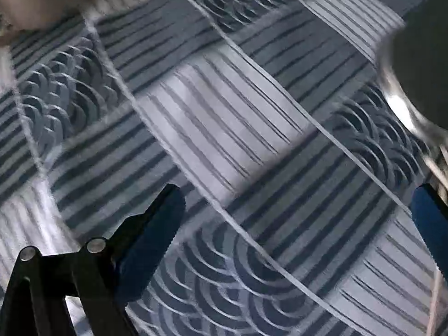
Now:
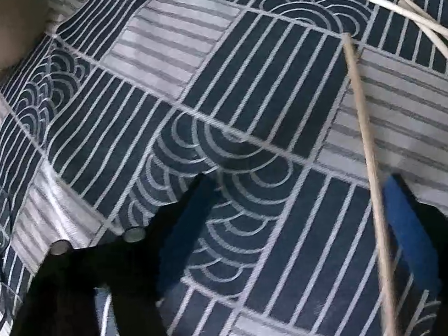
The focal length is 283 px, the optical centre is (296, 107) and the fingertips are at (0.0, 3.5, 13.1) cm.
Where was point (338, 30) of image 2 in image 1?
[389, 184]
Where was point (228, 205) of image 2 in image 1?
[244, 320]
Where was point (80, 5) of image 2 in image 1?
[131, 2]
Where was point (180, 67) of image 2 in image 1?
[230, 164]
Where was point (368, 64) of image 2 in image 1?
[400, 227]
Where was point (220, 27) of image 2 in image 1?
[284, 135]
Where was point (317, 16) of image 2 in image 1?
[376, 161]
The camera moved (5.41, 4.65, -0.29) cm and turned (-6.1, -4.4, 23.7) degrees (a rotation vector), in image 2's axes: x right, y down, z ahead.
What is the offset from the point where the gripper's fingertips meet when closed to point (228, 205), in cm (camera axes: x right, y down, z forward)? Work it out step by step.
Match in image 1: (244, 320)
Lens distortion: too large to triangulate
Depth ≈ 11.9 cm
Right of the camera ≈ -3.0 cm
Down from the camera ≈ 4.4 cm
From the fingertips = (right, down, depth) - fingertips = (-3.0, 4.4, 11.9) - (0.0, 3.5, 13.1) = (-3.0, 0.9, -1.2) cm
If I closed now, would that point be between the fingertips? maybe
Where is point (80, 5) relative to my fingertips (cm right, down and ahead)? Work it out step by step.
Match in image 1: (131, 2)
Lens distortion: too large to triangulate
Depth ≈ 18.2 cm
Right of the camera ≈ -19.0 cm
Down from the camera ≈ -9.0 cm
From the fingertips = (right, down, depth) - fingertips = (-19.0, -9.0, 18.2) - (0.0, 3.5, 13.1) = (-19.0, -12.5, 5.1) cm
If I closed now, would that point be between the fingertips? no
